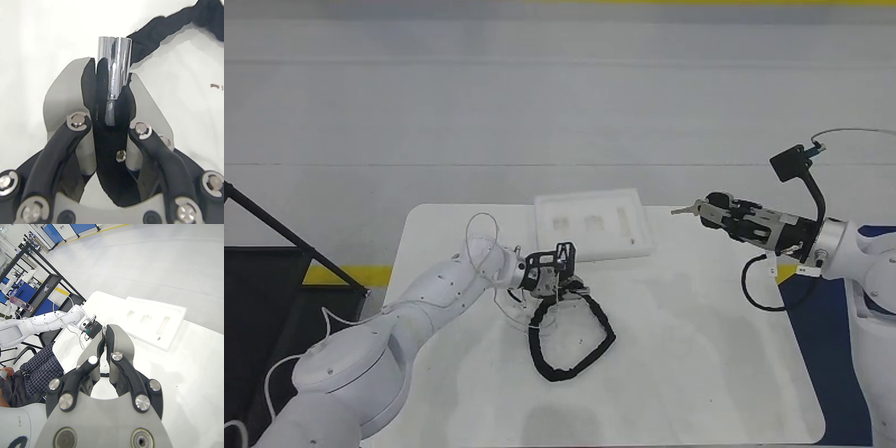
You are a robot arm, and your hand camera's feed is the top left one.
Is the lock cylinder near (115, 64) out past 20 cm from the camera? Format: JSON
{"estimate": false}
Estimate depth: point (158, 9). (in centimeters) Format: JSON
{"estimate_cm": 19.1}
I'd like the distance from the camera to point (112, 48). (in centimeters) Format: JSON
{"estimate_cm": 11.2}
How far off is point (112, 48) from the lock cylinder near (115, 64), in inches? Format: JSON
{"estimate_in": 0.4}
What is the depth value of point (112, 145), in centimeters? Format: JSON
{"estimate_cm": 11.5}
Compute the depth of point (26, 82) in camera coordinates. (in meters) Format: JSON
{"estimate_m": 0.179}
